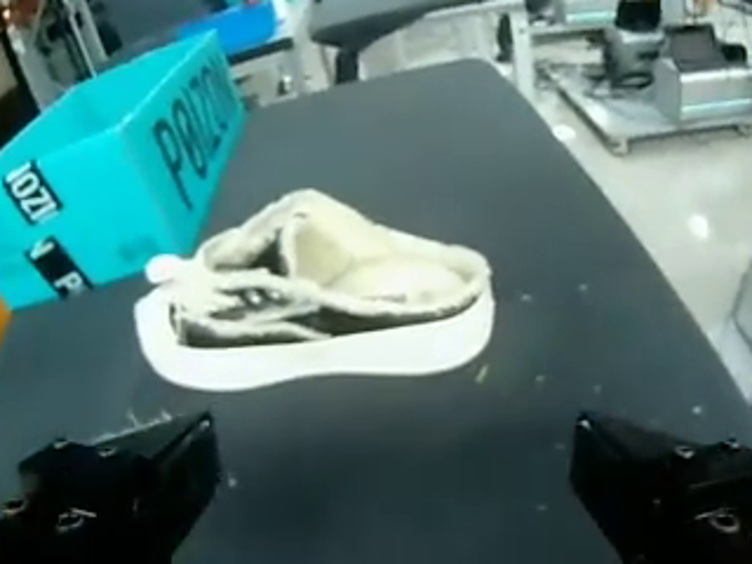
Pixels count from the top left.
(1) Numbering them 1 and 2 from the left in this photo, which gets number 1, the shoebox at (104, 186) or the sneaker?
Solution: The shoebox
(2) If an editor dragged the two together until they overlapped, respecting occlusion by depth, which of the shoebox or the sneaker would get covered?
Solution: The shoebox
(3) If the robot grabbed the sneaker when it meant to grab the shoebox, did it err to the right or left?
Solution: Right
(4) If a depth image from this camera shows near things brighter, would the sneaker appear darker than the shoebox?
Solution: No
